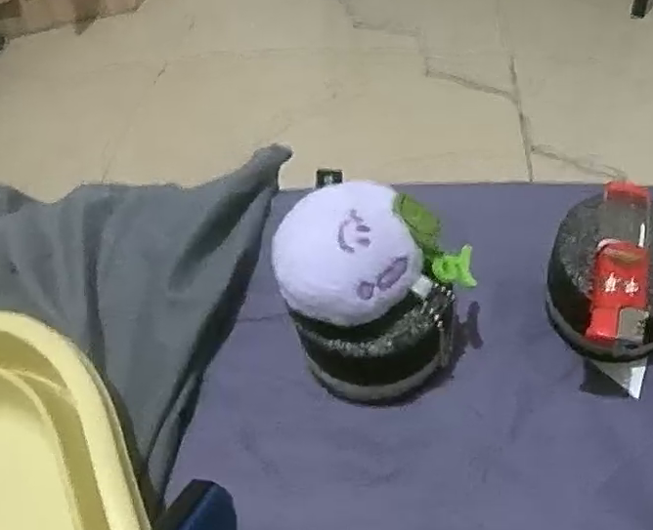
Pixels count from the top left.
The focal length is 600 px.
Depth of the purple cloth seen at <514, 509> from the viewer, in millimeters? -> 229 mm from the camera.
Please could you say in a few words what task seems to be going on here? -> Possibly arranging or sorting small items
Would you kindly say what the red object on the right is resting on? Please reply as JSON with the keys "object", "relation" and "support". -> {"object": "red object", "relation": "on", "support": "dark round object"}
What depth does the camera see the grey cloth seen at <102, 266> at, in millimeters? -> Maybe 325 mm.
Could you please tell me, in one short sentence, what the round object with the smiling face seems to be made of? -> It seems to be made of soft, fuzzy plush fabric.
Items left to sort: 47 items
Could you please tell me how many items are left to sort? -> 47 items
